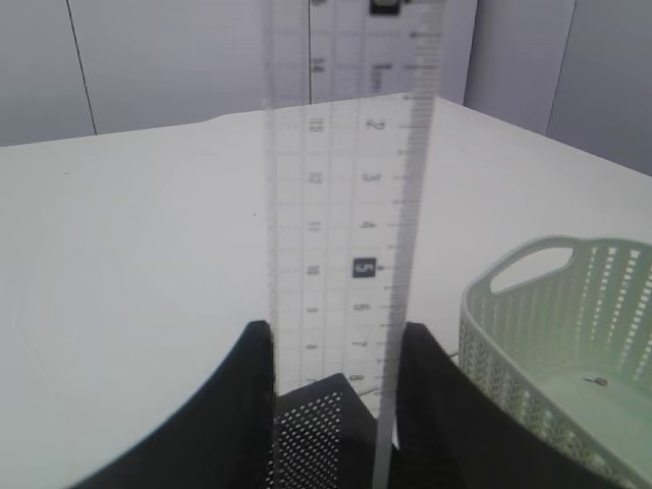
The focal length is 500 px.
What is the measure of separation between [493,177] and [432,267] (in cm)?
22.6

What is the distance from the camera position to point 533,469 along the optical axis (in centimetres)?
6.5

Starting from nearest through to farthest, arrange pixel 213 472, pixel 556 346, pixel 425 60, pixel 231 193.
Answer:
pixel 213 472 < pixel 425 60 < pixel 556 346 < pixel 231 193

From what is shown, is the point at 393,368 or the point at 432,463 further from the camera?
the point at 393,368

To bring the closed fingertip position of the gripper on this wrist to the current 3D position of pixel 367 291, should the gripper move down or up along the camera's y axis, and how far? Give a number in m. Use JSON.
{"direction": "up", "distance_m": 0.018}

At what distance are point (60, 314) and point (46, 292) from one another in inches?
1.35

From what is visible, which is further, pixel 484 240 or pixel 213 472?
pixel 484 240

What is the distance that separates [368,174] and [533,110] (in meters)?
1.098

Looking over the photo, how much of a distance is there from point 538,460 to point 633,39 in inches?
38.90

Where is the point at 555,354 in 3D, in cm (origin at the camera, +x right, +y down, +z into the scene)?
(14.2, 7.8, 31.4)

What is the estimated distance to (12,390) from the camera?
308 millimetres

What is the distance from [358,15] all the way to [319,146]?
2.5 centimetres

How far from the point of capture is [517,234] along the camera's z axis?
482mm

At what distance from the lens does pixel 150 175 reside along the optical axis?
596mm

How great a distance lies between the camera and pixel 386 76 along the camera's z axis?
0.309 feet

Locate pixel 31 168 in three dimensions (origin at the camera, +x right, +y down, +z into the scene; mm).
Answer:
(-357, -72, 610)

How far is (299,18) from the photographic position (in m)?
0.091

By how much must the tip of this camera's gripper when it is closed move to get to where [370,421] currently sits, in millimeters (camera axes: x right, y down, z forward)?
(9, 16, 5)

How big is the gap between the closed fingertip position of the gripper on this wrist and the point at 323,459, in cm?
3.1

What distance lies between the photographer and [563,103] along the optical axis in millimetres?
1011

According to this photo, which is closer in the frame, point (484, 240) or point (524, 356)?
point (524, 356)

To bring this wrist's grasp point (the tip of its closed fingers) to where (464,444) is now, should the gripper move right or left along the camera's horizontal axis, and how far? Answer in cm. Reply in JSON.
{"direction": "right", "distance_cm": 1.7}

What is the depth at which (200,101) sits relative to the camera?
910mm

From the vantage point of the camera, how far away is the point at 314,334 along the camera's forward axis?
0.115 m

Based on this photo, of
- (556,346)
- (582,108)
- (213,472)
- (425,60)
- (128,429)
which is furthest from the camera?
(582,108)

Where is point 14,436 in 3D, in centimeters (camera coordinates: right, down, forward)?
(-17.3, 11.5, 27.9)

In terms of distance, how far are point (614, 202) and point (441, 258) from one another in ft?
0.787
